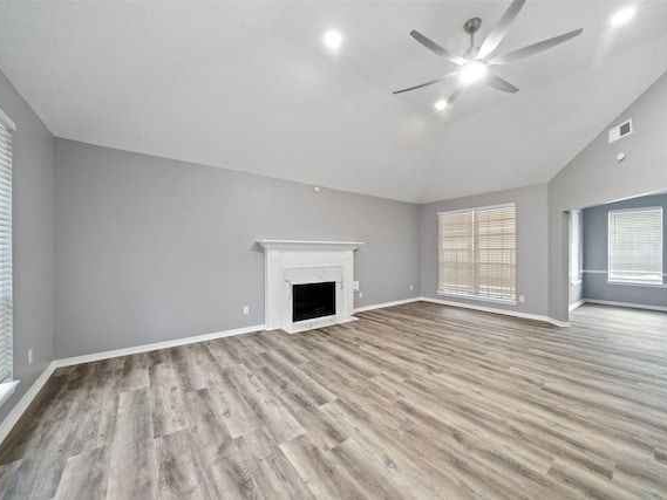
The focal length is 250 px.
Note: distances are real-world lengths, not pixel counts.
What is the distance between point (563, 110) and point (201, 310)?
6020 millimetres

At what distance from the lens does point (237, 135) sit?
3657 mm

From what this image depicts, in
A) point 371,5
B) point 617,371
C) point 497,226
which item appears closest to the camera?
point 371,5

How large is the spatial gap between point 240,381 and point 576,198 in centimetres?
562

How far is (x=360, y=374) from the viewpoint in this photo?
2.77 meters

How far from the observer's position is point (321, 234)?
522 cm

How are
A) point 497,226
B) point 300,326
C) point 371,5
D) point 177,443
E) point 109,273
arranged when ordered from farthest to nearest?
point 497,226 → point 300,326 → point 109,273 → point 371,5 → point 177,443

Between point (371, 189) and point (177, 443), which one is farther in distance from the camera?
point (371, 189)

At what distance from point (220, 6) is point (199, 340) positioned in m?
3.93

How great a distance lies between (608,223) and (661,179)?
4320mm

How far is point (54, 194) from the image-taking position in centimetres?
307

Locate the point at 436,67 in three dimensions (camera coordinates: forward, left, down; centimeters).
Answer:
(301, -124, -219)

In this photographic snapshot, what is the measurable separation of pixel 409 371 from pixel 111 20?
407cm

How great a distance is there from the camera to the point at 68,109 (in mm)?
2723

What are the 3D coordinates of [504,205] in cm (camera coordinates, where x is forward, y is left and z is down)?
(528, -364, -94)

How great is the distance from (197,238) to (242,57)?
8.01 feet

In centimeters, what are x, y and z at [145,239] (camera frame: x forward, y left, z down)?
(355, 254, -14)

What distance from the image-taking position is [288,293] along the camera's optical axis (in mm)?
4507

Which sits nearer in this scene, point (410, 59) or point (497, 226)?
point (410, 59)

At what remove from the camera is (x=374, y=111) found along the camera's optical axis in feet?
12.5

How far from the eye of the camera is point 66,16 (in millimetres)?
1860

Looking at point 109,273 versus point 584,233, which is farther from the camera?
point 584,233

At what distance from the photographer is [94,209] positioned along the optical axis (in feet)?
10.7
